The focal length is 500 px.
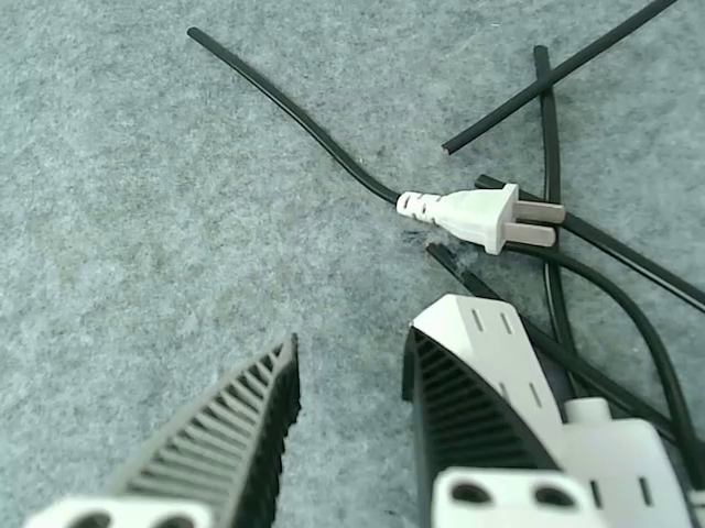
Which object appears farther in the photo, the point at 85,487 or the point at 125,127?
the point at 125,127

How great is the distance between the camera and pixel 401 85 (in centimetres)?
19.9

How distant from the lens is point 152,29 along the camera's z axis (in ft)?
0.756

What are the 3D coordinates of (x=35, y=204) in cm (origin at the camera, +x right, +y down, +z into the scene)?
(-13.3, -2.6, 21.2)

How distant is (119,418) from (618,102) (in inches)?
8.34

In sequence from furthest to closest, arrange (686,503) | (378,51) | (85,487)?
(378,51) → (85,487) → (686,503)

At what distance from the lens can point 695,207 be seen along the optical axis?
0.165m

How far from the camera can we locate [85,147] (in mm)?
216

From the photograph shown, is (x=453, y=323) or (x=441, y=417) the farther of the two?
(x=453, y=323)

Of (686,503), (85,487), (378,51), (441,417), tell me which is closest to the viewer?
(441,417)

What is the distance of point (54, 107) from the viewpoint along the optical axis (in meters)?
0.226

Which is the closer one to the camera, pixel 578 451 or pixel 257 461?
pixel 257 461

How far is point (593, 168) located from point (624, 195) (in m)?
0.014

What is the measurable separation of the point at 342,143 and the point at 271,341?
0.081 metres

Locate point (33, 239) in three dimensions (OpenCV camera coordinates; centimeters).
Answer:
(-13.1, -1.1, 20.7)

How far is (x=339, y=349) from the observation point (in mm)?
171

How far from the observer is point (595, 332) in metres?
0.158

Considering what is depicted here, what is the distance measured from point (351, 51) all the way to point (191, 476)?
178 mm

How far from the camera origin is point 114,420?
17.7cm

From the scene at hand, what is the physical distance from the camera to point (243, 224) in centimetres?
19.2

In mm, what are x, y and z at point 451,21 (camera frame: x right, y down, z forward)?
(41, -100, 204)

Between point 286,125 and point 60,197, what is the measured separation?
10.1 cm

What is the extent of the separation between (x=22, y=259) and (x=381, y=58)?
169 mm
